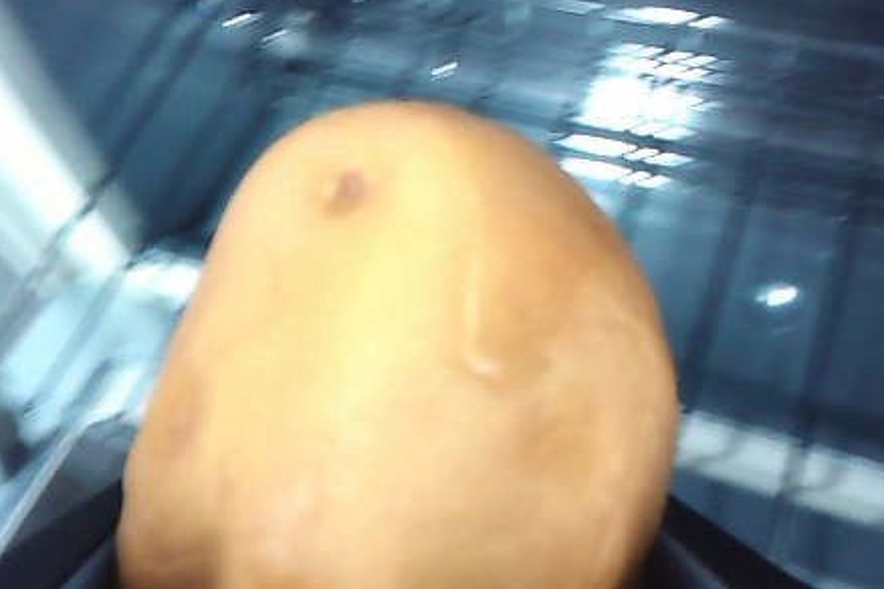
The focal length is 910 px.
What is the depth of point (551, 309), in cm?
8.6
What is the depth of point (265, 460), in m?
0.081
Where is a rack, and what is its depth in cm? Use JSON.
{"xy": [824, 130], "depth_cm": 26.7}
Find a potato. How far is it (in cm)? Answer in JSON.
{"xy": [400, 448], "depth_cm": 7.8}
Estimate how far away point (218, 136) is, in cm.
27.4
